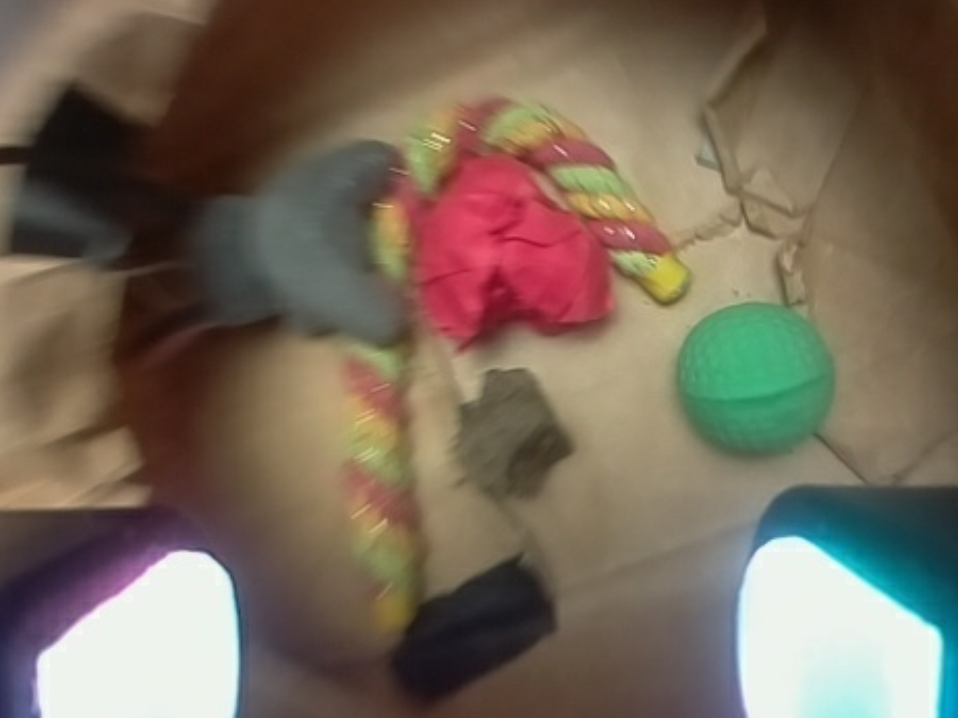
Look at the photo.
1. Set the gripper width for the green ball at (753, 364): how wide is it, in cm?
3.8 cm.
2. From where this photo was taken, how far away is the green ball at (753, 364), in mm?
168 mm.
